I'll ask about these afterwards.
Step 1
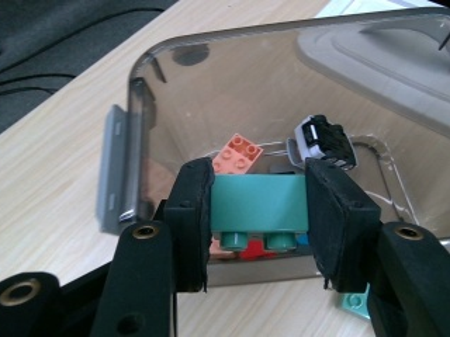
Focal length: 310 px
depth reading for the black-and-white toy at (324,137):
0.254 meters
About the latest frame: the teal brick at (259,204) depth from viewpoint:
0.102 meters
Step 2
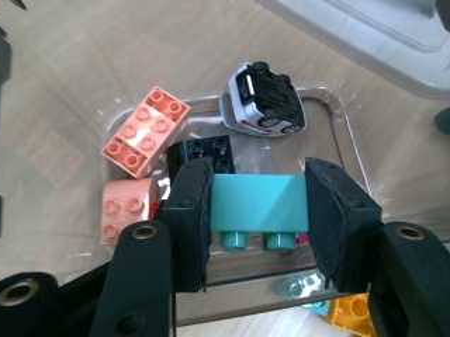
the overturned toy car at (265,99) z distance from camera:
0.198 meters
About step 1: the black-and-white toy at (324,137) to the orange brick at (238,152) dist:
0.078 meters
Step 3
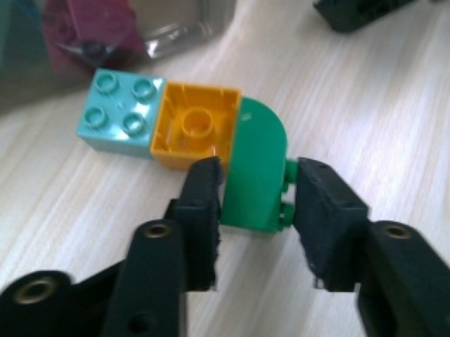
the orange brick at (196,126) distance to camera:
0.126 meters
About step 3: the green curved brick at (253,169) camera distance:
0.104 meters
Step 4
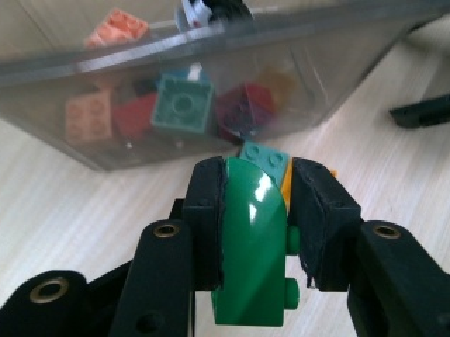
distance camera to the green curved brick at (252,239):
0.090 meters
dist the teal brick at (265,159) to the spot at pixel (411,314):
0.161 meters
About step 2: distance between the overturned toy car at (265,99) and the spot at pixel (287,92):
0.035 meters
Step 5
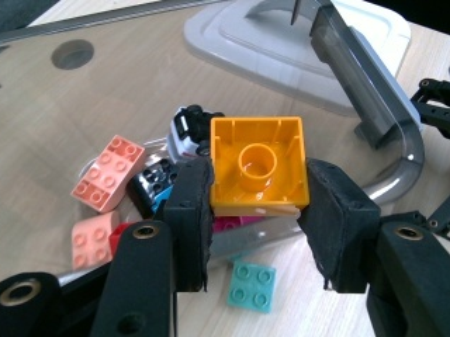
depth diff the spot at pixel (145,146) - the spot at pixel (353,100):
0.113 meters
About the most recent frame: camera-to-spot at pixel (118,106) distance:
0.283 meters
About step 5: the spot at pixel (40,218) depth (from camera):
0.271 meters
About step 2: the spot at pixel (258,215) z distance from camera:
0.100 meters
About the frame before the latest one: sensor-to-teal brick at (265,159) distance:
0.206 meters
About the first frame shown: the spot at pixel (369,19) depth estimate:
0.206 meters
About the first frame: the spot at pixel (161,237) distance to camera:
0.069 meters
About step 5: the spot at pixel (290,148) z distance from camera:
0.107 meters
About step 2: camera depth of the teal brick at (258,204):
0.103 meters
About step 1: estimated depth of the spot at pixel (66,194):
0.310 meters
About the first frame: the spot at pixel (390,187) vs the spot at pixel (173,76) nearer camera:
The spot at pixel (173,76)
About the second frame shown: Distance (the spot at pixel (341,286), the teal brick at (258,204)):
0.037 meters
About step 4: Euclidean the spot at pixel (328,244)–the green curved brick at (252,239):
0.023 meters
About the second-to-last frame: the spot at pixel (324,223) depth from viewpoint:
0.074 meters
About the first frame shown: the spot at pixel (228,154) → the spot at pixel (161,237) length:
0.219 meters
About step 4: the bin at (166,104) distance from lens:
0.147 meters
